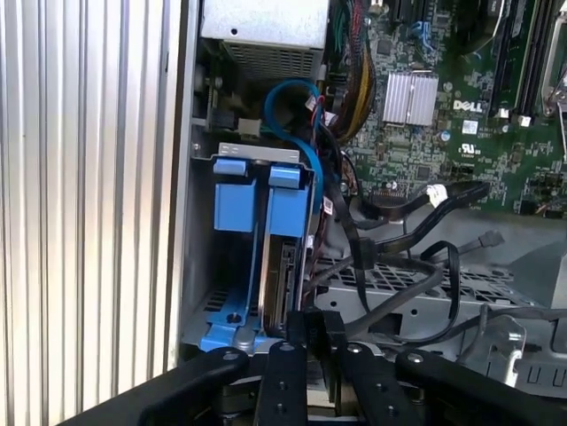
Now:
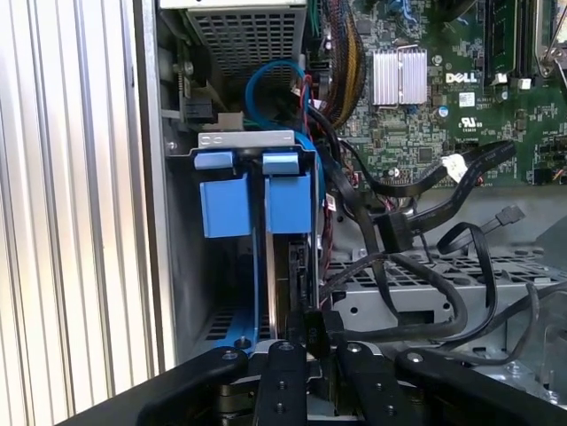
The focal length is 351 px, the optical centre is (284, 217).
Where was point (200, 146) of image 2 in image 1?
[220, 153]
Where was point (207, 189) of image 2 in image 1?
[221, 190]
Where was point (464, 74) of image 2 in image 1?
[471, 104]
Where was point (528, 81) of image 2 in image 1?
[528, 119]
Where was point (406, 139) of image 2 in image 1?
[407, 156]
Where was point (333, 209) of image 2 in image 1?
[330, 212]
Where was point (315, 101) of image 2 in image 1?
[328, 115]
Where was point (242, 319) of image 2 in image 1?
[236, 297]
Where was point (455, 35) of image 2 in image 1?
[469, 66]
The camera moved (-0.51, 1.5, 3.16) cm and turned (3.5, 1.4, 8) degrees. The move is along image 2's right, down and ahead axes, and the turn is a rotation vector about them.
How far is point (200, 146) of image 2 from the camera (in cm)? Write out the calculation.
Match in image 1: (220, 153)
Lens distortion: small
With the camera's turn undone = (220, 153) rotated by (-3.5, -1.4, -8) degrees = (205, 185)
Shift in y = 185 − 146 = 39 px
Pixels from centre = 185 − 217 = -32 px
Depth = (focal length × move down − pixels from centre × move ahead) ÷ shift = (351 × 1.5 − (-32) × 3.16) ÷ 39 = (526.5 − (-101.12)) ÷ 39 = 627.62 ÷ 39 = 16.1 cm
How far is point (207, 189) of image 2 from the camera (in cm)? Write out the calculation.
Match in image 1: (221, 190)
Lens distortion: small
With the camera's turn undone = (221, 190) rotated by (-3.5, -1.4, -8) degrees = (211, 221)
Shift in y = 221 − 189 = 32 px
Pixels from centre = 221 − 217 = 4 px
Depth = (focal length × move down − pixels from centre × move ahead) ÷ shift = (351 × 1.5 − 4 × 3.16) ÷ 32 = (526.5 − 12.64) ÷ 32 = 513.86 ÷ 32 = 16.1 cm
